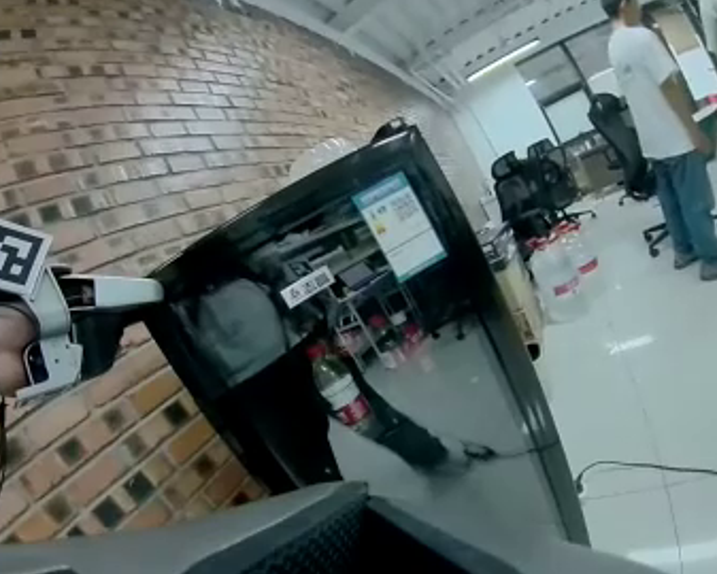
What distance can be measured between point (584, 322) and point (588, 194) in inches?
139.54

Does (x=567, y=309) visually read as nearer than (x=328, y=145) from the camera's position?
No

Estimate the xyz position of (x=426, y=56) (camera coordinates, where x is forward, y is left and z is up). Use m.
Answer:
(3.764, -0.864, 3.065)

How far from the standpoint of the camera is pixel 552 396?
1243mm

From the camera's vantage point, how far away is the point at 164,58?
0.88 meters

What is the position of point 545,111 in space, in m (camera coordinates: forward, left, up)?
(4.546, -3.023, 2.961)

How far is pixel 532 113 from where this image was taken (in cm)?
460.3

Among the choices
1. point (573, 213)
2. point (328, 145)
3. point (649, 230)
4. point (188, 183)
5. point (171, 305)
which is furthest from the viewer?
point (573, 213)

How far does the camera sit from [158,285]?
321 millimetres

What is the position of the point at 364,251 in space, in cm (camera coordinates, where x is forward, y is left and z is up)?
(35.7, -0.7, 3.9)

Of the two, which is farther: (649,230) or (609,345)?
(649,230)

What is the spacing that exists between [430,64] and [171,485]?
16.715ft

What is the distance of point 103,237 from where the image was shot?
0.59 meters

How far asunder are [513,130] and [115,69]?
18.150 ft

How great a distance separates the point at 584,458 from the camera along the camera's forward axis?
85.6 cm

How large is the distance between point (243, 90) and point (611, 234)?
3262 millimetres

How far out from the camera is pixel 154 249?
2.205ft

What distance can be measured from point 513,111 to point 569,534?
586.1 cm

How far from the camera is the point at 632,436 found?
0.80 m

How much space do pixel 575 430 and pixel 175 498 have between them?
1293mm

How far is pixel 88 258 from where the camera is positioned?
1.799 feet

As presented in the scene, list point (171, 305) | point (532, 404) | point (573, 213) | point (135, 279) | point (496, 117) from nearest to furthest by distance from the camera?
point (135, 279) → point (171, 305) → point (532, 404) → point (573, 213) → point (496, 117)

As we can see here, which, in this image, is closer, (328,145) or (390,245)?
(390,245)
